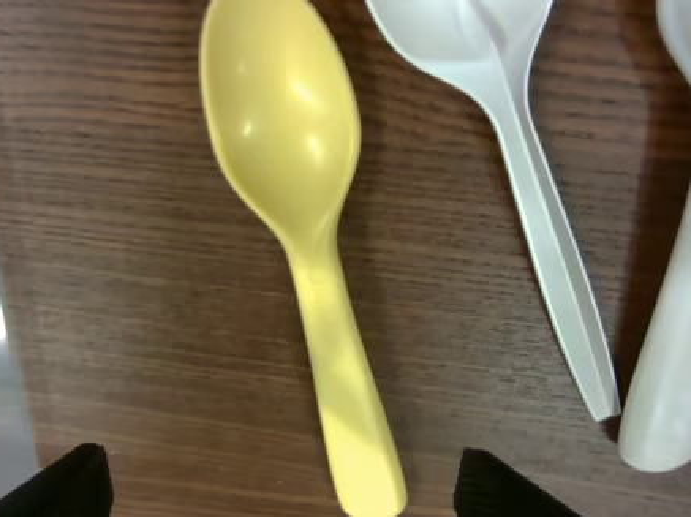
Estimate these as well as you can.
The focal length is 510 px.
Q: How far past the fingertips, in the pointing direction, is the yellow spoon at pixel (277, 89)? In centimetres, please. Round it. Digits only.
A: 5
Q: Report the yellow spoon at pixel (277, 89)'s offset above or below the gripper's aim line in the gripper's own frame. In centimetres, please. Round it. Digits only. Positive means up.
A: 6
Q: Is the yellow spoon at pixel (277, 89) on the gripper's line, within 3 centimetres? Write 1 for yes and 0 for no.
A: 0
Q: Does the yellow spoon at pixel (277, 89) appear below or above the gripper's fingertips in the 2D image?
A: above
